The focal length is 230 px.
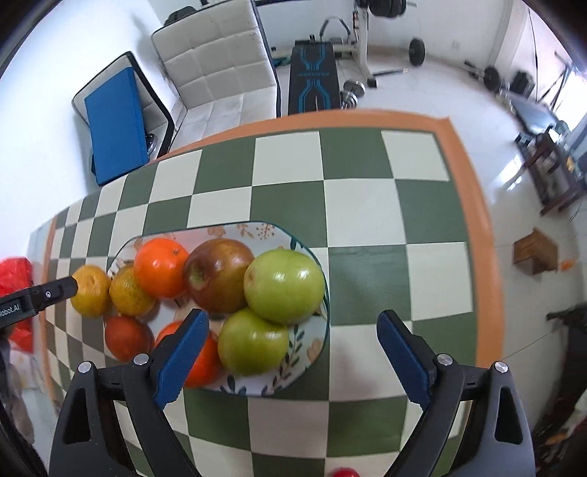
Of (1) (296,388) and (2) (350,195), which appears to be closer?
(1) (296,388)

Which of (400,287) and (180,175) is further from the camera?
(180,175)

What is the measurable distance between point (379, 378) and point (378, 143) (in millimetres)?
255

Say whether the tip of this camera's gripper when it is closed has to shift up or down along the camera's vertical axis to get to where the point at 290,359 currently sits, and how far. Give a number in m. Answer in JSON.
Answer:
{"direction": "down", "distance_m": 0.058}

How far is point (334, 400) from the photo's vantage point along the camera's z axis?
0.575 ft

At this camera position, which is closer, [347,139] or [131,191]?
[347,139]

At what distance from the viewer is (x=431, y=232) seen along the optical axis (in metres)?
0.201

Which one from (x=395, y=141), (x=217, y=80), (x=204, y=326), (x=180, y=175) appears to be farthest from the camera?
(x=217, y=80)

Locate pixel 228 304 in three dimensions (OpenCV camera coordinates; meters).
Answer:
(-0.048, 0.043, 0.164)

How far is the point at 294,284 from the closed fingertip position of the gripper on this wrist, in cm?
2.0

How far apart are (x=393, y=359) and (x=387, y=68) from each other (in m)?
2.004

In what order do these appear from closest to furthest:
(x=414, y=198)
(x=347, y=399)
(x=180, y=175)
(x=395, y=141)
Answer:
(x=347, y=399), (x=414, y=198), (x=395, y=141), (x=180, y=175)

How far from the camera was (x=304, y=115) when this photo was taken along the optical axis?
0.865 ft

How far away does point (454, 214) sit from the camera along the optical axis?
200 millimetres

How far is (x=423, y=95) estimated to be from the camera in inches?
44.04

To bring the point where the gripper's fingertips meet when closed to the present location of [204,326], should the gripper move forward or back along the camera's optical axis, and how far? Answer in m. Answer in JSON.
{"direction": "back", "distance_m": 0.022}

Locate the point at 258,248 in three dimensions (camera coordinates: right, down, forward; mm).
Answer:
(-31, 0, 211)

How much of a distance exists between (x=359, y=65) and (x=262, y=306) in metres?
1.883

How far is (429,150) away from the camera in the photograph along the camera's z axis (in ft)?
0.735

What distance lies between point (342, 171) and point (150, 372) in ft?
0.789

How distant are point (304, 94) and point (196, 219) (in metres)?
1.162

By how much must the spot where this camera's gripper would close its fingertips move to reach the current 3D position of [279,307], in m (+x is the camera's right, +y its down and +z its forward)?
(-0.009, 0.003, 0.018)

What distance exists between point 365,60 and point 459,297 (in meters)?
1.831

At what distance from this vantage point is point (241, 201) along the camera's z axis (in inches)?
9.56

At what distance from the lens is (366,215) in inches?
8.53

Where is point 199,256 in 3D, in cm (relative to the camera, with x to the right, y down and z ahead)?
(-7.1, 0.6, 16.3)

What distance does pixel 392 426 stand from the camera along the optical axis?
0.156 metres
